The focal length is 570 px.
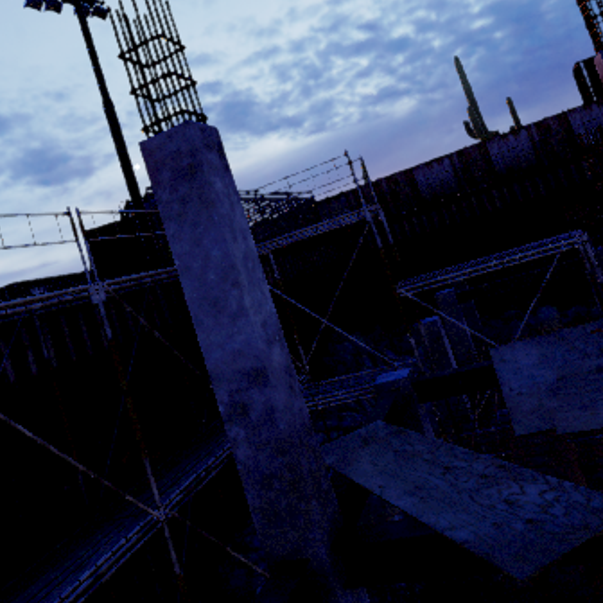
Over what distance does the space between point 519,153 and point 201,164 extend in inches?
1080

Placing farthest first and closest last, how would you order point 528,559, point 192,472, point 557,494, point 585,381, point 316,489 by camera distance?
point 192,472
point 585,381
point 316,489
point 557,494
point 528,559

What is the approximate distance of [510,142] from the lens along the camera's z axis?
95.5ft

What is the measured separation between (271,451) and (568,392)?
386cm

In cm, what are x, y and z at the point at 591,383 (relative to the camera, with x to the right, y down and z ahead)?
(346, 92, 729)

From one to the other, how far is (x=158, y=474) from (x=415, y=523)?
8019mm

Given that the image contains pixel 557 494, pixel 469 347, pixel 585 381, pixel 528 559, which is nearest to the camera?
pixel 528 559

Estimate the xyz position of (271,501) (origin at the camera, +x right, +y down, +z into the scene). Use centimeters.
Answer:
(-29, 179, 562)

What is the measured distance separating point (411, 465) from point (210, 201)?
12.2 feet

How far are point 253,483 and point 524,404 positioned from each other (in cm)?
371

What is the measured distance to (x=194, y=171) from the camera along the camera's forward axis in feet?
17.4

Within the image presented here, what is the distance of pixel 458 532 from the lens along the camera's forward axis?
16.9 ft

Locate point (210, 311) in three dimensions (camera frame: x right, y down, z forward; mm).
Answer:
(-870, 67, 5502)

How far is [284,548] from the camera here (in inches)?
223

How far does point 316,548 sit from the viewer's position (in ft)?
18.2

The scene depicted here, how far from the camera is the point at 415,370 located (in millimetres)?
13987

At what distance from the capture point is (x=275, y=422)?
18.0ft

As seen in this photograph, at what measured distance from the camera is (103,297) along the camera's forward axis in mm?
9982

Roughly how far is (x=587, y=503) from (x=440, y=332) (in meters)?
10.0

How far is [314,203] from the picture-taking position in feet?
102

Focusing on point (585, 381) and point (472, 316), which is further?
point (472, 316)

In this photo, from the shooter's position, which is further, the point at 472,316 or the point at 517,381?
the point at 472,316

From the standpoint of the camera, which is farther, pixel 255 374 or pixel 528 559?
pixel 255 374
